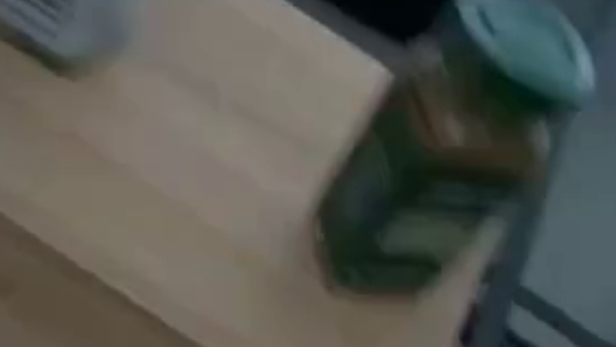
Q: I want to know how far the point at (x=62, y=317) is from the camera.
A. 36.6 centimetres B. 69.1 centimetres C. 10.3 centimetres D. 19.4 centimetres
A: A.
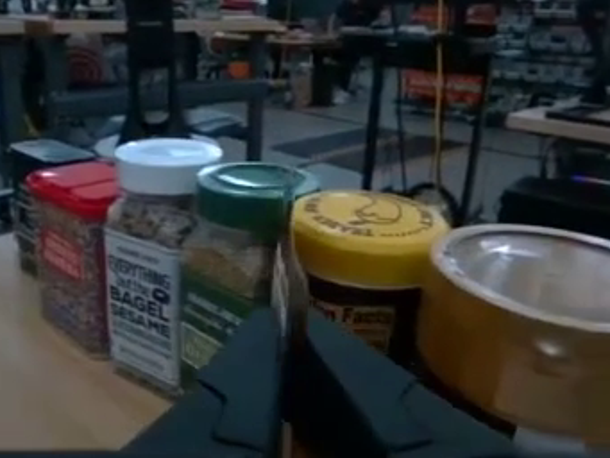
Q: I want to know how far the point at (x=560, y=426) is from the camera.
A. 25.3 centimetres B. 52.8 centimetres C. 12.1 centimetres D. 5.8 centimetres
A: C.
